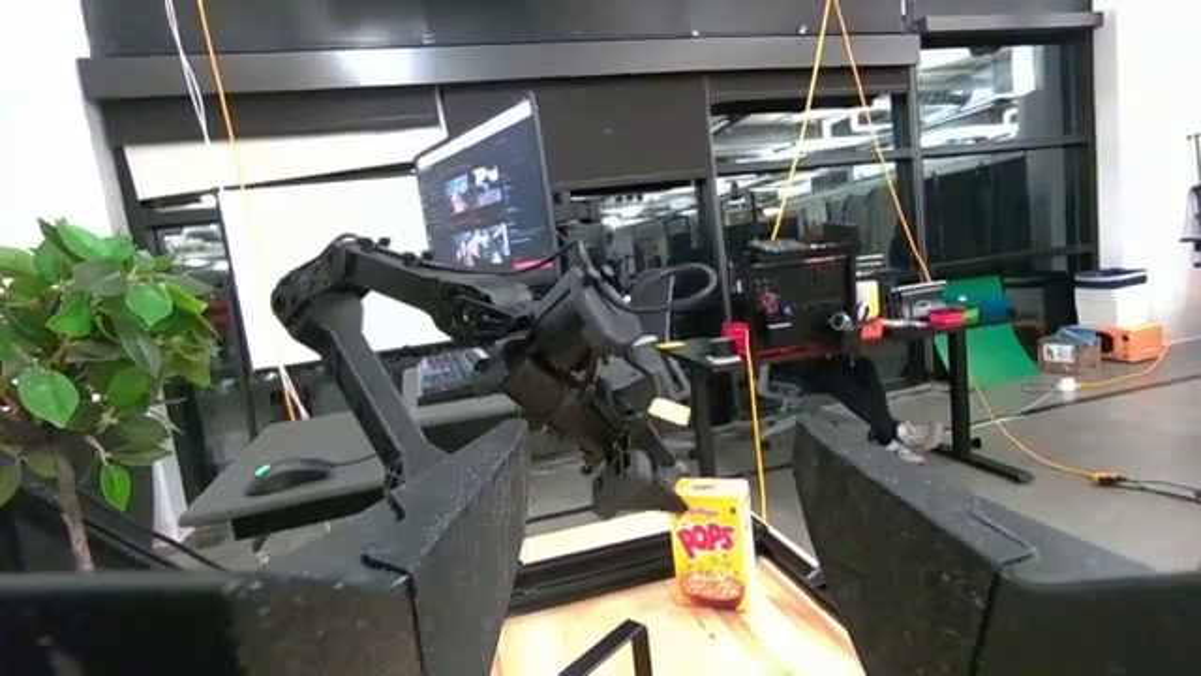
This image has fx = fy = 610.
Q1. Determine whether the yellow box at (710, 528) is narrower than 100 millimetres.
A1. Yes.

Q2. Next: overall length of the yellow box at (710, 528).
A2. 131 millimetres.

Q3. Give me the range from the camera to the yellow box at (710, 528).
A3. 603 millimetres.

